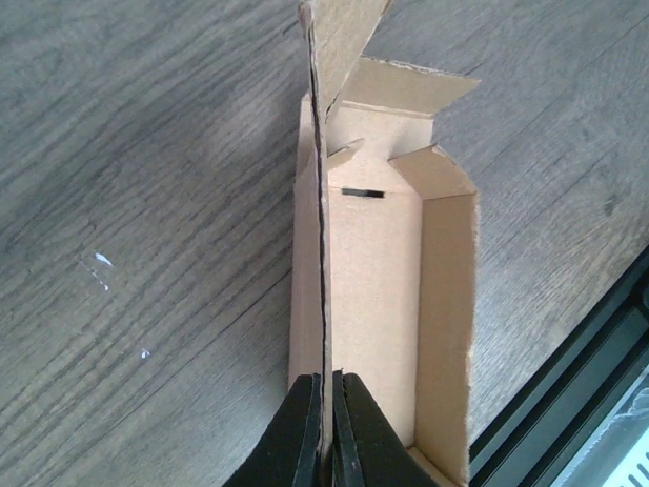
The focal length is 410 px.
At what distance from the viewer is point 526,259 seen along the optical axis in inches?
11.91

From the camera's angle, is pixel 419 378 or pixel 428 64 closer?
pixel 419 378

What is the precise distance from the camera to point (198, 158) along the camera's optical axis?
266 mm

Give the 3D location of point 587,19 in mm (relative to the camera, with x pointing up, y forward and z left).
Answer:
(177, 323, -208)

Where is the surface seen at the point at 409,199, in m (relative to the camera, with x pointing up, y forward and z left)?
(0.029, 0.273, -0.056)

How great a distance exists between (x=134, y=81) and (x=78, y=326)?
0.16 m

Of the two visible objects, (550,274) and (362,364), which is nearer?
(362,364)

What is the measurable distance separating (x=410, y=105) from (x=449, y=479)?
9.05 inches

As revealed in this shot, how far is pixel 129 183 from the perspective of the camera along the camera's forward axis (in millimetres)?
258

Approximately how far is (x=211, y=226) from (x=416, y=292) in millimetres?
141

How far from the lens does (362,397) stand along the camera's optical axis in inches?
3.08

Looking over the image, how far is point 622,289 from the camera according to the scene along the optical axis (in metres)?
0.31

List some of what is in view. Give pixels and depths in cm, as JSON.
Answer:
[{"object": "black table rail", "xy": [574, 391], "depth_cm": 30.1}]

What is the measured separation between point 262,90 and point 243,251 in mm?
108

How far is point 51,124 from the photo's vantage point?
0.828 ft

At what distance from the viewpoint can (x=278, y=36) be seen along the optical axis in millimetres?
280

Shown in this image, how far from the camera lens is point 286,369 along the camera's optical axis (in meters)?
0.27
